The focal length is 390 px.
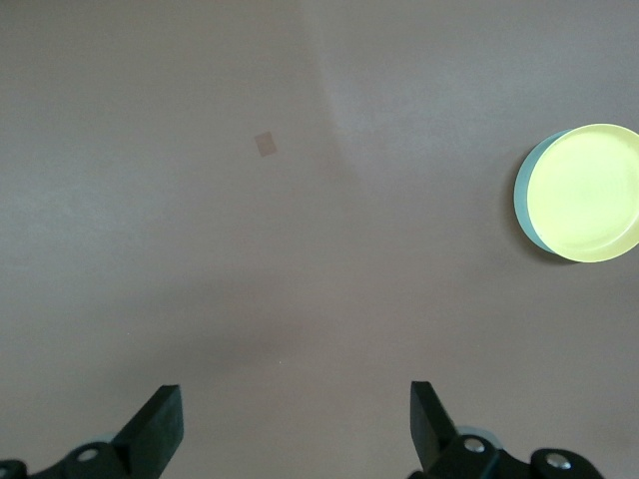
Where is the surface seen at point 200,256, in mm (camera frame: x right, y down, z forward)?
(-176, 19, 555)

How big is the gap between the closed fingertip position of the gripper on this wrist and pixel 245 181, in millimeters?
419

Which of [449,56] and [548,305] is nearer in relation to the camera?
[449,56]

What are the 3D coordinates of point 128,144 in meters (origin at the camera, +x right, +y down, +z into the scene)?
(-0.270, -0.139, 0.535)

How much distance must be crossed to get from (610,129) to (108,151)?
2.263ft

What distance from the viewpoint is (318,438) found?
59.1cm

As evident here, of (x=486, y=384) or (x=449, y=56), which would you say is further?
(x=486, y=384)

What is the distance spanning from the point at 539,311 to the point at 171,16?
66.7 cm

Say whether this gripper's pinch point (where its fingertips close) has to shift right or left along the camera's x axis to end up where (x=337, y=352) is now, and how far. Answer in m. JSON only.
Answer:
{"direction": "right", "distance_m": 0.033}

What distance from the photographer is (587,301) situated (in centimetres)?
57.0

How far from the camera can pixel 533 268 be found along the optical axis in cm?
56.3

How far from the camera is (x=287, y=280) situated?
560 mm

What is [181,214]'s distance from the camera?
547mm

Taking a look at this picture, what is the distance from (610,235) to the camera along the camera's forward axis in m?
0.555

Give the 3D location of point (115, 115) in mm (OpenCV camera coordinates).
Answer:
(-286, -178, 530)

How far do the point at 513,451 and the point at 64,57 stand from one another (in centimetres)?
87.1

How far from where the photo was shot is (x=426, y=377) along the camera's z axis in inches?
22.88

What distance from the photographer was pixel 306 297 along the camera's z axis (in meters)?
0.564

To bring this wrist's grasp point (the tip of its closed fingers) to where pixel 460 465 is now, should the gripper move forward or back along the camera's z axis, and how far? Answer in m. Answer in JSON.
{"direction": "back", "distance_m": 0.068}

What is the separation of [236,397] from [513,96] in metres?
0.592

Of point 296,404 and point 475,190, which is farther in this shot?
point 296,404

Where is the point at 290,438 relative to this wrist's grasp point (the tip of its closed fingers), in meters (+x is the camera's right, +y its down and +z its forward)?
(-0.040, 0.237, 0.427)

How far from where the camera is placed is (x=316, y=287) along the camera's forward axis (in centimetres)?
56.2

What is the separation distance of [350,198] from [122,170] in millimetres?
323

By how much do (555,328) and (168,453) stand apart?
1.961 feet
